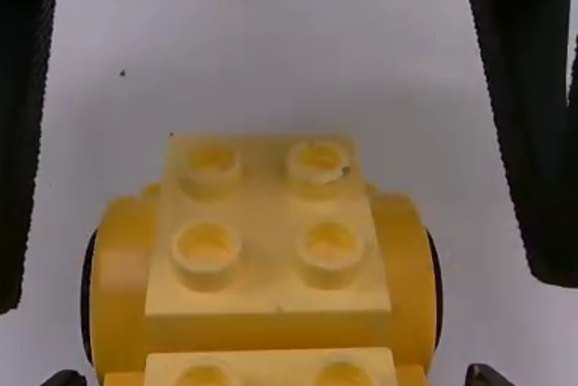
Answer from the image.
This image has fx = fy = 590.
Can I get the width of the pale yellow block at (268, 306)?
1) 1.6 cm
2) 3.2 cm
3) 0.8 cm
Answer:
2)
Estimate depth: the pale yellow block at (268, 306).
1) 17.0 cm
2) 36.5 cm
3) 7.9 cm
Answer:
3)
